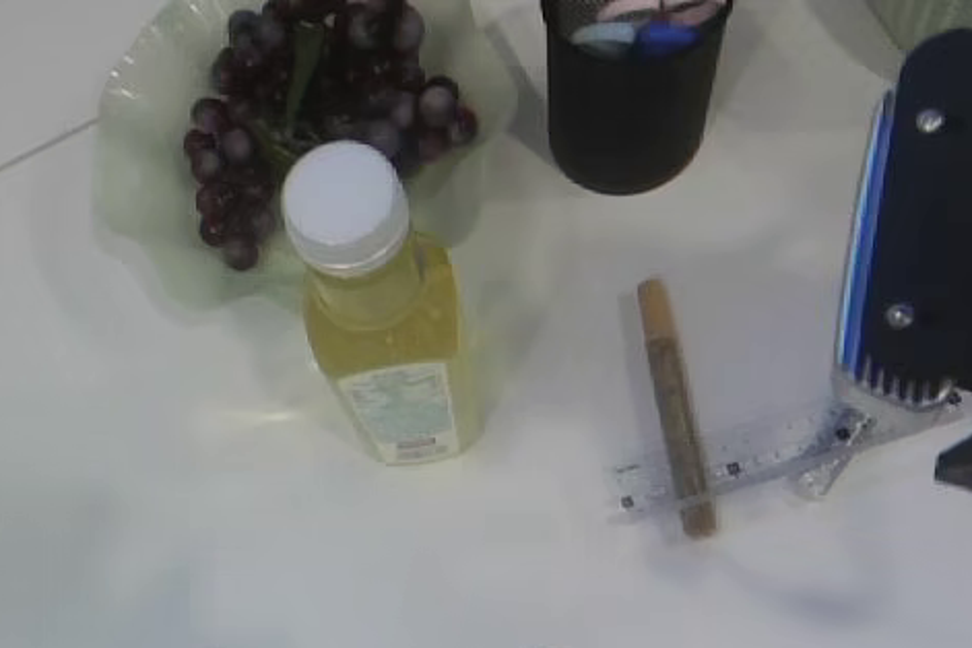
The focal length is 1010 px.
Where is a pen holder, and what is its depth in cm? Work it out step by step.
Position in the image: (626, 124)
Edges: (548, 96), (709, 98)
Span in the image = √((709 − 548)² + (98 − 96)²) = 161 px
Actual span ≈ 7.4 cm
Depth = focal length × actual span / span in the image = 1010 × 7.4 / 161 = 46.4 cm
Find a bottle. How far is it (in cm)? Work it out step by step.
Position in the image: (382, 318)
Edges: (304, 317), (455, 287)
Span in the image = √((455 − 304)² + (317 − 287)²) = 154 px
Actual span ≈ 5.8 cm
Depth = focal length × actual span / span in the image = 1010 × 5.8 / 154 = 38.0 cm
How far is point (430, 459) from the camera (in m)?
0.497
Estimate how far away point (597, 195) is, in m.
0.531
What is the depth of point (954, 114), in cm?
23.9
